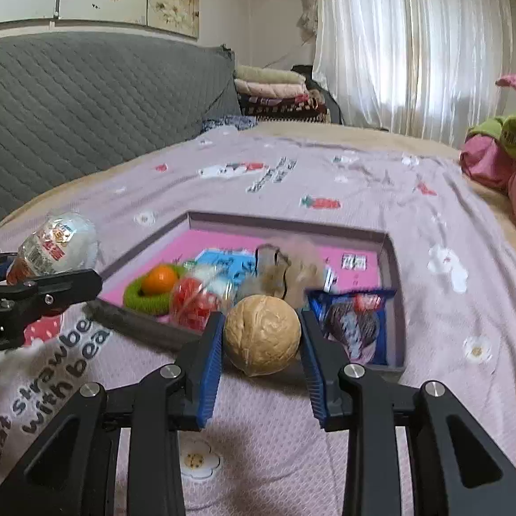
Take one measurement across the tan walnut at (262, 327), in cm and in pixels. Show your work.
Real span ≈ 3.4 cm
Opposite edges: (262, 293), (262, 376)
Span in the image = 376 - 293 = 83 px
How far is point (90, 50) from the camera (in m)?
0.630
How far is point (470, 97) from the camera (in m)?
1.834
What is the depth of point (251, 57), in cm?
236.3
